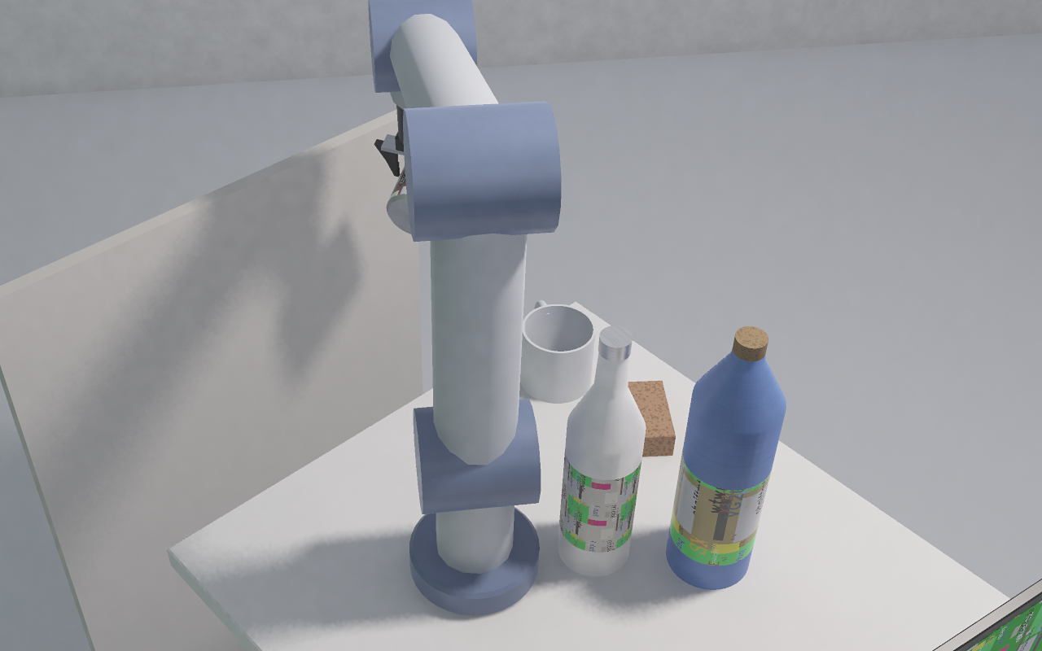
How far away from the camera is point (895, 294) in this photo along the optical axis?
296.2 cm

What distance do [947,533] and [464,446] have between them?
62.06 inches

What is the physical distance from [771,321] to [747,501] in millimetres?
1706

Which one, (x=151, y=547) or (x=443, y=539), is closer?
(x=443, y=539)

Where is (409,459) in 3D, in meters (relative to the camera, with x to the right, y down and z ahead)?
(-0.126, 0.151, 1.426)

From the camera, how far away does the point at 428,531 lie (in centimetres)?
130.4

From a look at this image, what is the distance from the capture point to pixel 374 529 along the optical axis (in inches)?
53.09

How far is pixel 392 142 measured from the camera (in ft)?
5.045

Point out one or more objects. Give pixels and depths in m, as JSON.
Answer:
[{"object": "mug", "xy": [554, 367], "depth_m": 1.461}]

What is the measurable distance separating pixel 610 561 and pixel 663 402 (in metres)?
0.235

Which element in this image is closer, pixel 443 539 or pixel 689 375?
pixel 443 539

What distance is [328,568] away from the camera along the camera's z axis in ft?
4.291

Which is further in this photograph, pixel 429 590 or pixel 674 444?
pixel 674 444

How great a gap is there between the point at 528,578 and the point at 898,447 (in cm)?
152.5

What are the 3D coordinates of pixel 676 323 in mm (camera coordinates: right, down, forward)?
(354, -5, 2862)

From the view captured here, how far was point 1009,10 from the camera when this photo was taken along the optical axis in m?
3.882

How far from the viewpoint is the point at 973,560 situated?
7.799ft

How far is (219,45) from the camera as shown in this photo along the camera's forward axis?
3.501m
